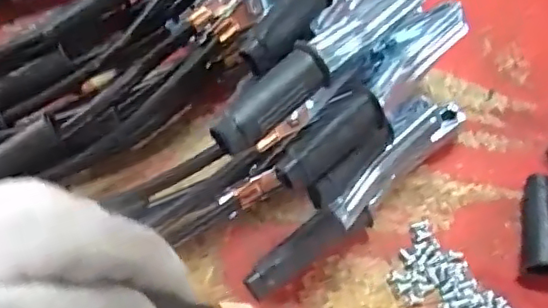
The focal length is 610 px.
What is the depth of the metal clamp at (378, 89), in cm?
31.8
